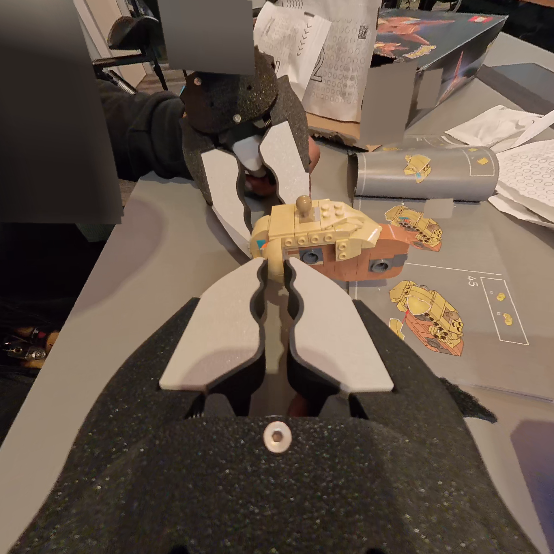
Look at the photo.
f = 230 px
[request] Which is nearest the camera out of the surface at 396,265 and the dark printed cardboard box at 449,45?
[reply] Closer: the surface at 396,265
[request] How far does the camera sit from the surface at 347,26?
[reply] Maybe 0.285 metres.
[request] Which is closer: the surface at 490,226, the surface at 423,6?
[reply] That's the surface at 490,226.
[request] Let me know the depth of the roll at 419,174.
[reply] Around 0.227 metres.
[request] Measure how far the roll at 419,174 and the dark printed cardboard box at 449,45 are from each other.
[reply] I'd say 0.245 metres.
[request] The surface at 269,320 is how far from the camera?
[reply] Estimated at 0.188 metres.
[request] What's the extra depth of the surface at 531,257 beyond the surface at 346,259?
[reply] About 0.040 metres further away.
